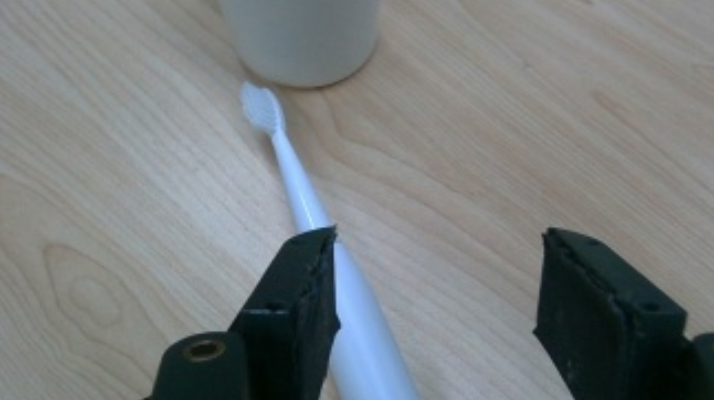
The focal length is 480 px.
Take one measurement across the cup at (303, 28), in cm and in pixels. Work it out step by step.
Physical span ≈ 6.4 cm
Edge pixels: (231, 28), (376, 28)
Span in pixels = 376 - 231 = 145 px
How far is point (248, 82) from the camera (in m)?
0.22
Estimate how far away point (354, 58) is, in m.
0.22
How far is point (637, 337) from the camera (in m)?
0.07
